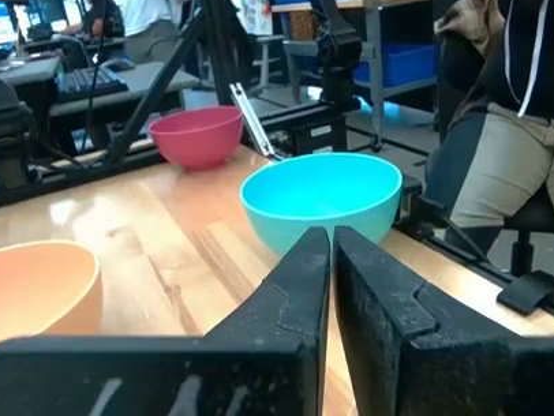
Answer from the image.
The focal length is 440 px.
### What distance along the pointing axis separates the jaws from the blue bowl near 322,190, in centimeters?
Depth-wise, along the approach, the blue bowl near 322,190 lies in front of the fingers by 34.2 cm.

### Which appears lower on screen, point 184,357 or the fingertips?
Point 184,357 is lower in the picture.

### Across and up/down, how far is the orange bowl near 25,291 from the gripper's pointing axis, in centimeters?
The in-plane displacement from the gripper axis to the orange bowl near 25,291 amounts to 22.8 cm to the left and 15.4 cm down.

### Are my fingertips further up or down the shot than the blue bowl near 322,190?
In the shot, the fingertips appear further down.

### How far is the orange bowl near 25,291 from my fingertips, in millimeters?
The gap from the gripper tips to the orange bowl near 25,291 is around 342 mm.

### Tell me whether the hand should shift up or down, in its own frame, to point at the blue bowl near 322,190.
For pointing at the blue bowl near 322,190, the required vertical shift in the end effector's frame is down.

